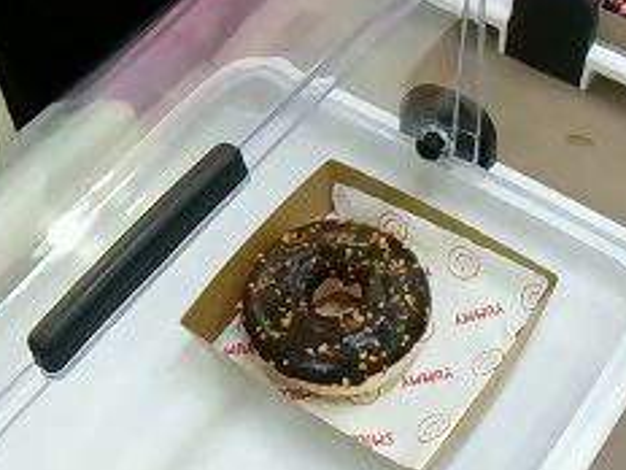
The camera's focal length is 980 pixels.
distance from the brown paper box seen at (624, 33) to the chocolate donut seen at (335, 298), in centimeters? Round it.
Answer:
around 27 centimeters
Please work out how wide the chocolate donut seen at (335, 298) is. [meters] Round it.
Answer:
around 0.09 meters
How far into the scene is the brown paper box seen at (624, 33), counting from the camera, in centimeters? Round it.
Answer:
around 56 centimeters
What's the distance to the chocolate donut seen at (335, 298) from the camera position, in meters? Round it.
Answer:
around 0.48 meters
